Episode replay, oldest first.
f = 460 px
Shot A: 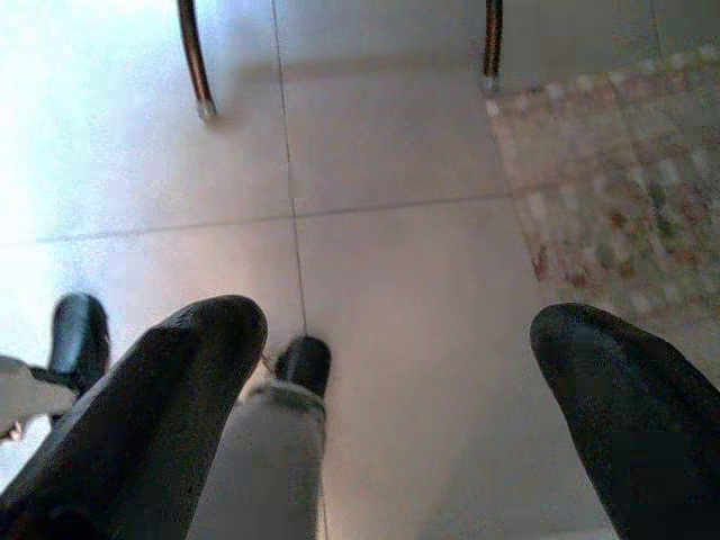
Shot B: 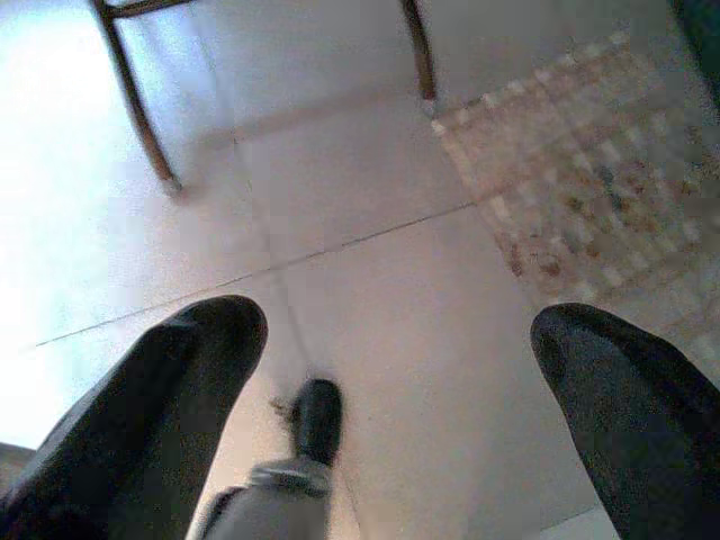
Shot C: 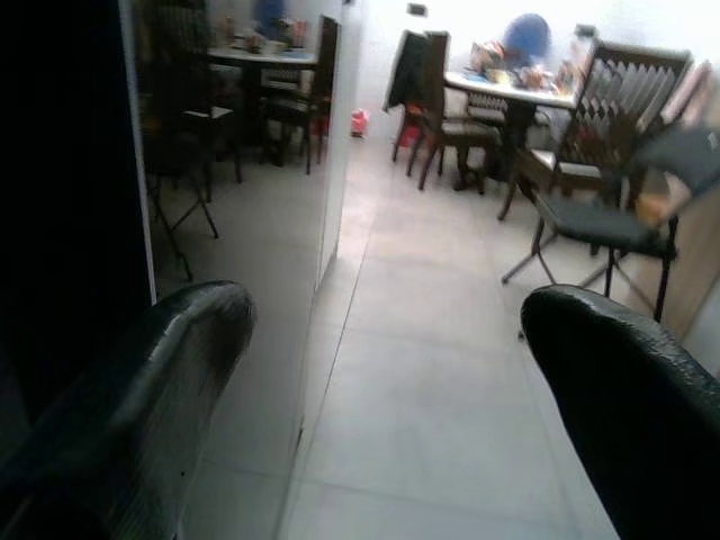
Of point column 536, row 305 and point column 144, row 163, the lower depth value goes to point column 536, row 305.
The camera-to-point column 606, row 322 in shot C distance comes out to 7.8 centimetres.
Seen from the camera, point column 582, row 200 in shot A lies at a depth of 69.4 centimetres.
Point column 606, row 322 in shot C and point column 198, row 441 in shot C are 7.4 centimetres apart.
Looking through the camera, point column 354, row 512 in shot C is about 91.5 centimetres away.
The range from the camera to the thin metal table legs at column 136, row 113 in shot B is 60.6 centimetres.
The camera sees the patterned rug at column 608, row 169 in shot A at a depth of 69.8 centimetres.
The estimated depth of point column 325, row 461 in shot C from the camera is 100.9 centimetres.
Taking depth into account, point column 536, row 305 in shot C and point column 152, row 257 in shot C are 14.6 centimetres apart.
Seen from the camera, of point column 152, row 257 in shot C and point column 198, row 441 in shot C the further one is point column 152, row 257 in shot C.
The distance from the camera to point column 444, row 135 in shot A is 68.7 centimetres.
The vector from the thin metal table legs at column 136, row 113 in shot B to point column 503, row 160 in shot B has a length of 55.1 centimetres.
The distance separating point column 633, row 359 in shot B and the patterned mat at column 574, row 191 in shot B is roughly 75.5 centimetres.
